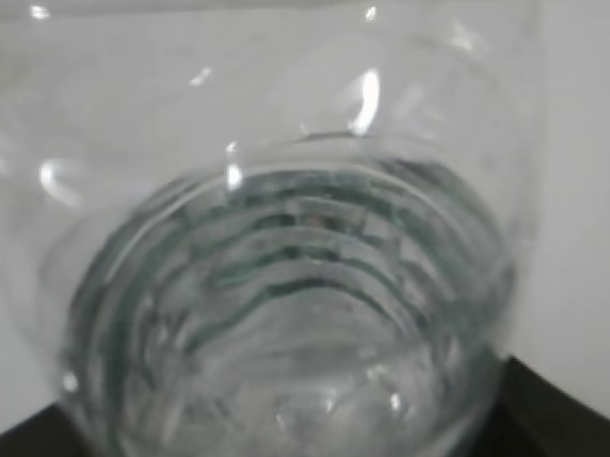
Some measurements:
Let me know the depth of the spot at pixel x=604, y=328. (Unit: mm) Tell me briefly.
From the lens, the spot at pixel x=604, y=328 is about 153 mm away.
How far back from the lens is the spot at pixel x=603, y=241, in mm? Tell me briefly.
The depth of the spot at pixel x=603, y=241 is 177 mm.
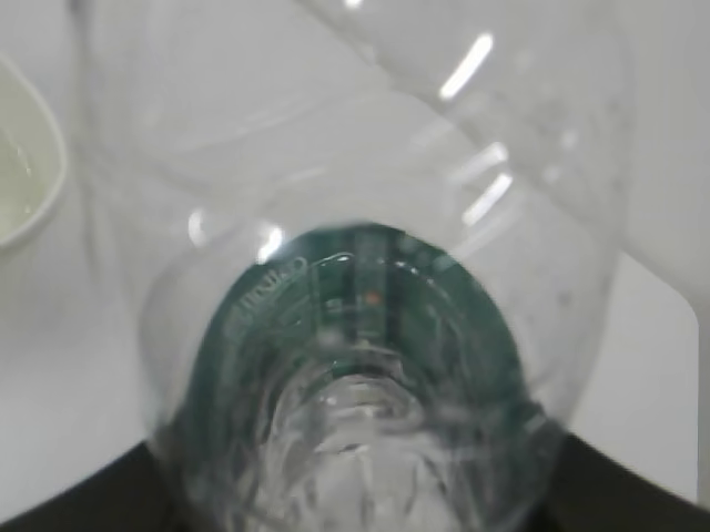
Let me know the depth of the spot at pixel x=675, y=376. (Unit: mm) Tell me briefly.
From the lens, the spot at pixel x=675, y=376 is about 499 mm away.
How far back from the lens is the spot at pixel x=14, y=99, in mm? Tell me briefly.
The depth of the spot at pixel x=14, y=99 is 367 mm.
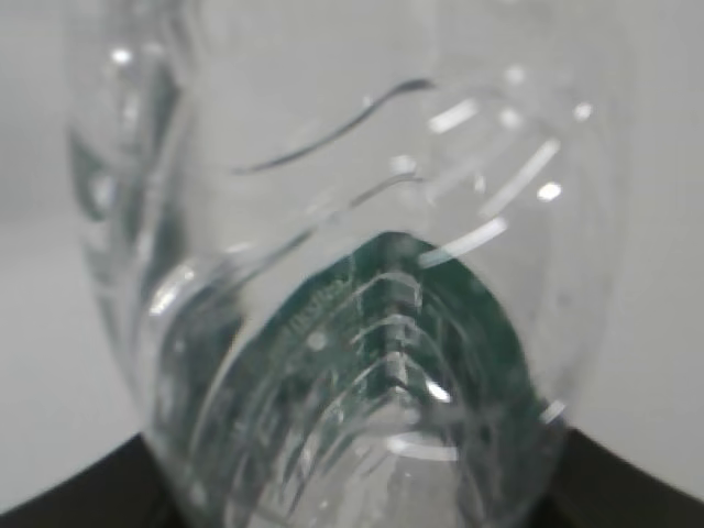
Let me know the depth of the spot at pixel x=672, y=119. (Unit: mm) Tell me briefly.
From the lens, the spot at pixel x=672, y=119 is about 356 mm away.
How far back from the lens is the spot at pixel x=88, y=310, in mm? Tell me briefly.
The depth of the spot at pixel x=88, y=310 is 337 mm.
